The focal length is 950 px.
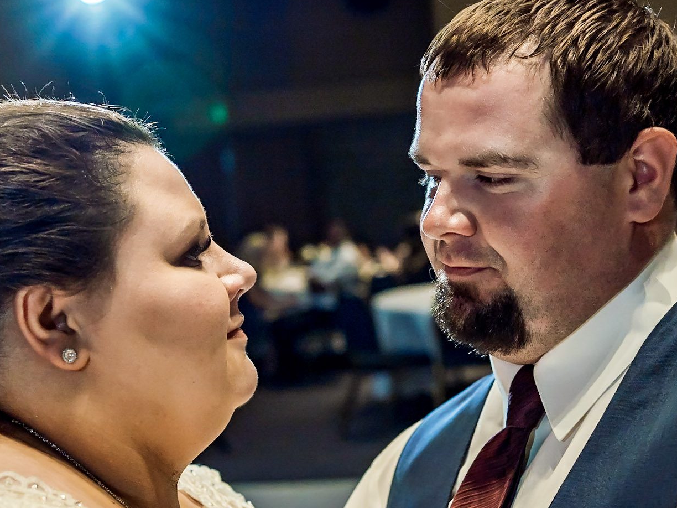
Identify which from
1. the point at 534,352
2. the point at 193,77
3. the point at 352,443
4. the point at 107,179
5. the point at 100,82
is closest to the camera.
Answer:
the point at 107,179

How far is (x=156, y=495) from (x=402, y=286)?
503cm

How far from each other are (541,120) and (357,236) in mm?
9772

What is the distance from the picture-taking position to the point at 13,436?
1.13 metres

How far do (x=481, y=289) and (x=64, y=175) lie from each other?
606mm

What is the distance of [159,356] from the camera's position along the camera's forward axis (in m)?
1.18

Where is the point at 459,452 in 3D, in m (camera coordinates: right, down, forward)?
(0.19, 0.32, 1.51)

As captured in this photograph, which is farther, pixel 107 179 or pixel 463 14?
pixel 463 14

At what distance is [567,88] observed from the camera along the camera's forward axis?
130cm

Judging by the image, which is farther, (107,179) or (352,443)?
(352,443)

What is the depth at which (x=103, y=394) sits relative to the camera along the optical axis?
1.17 metres

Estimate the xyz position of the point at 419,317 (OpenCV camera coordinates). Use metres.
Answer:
(0.45, 0.35, 5.23)

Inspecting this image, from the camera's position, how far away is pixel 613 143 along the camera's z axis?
1.34 m

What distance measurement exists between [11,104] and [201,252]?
1.00 ft

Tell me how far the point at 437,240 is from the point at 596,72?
0.32 m

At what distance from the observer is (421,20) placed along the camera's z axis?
1056 cm

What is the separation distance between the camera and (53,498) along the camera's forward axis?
1030 millimetres

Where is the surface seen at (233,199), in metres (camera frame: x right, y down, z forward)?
(-1.24, -0.64, 11.31)

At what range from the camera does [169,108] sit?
854 centimetres

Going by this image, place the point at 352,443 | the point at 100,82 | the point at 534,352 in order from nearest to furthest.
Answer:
1. the point at 534,352
2. the point at 100,82
3. the point at 352,443

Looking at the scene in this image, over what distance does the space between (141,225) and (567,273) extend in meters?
0.60

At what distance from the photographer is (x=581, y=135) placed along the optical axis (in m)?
1.32

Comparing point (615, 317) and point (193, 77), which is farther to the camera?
point (193, 77)
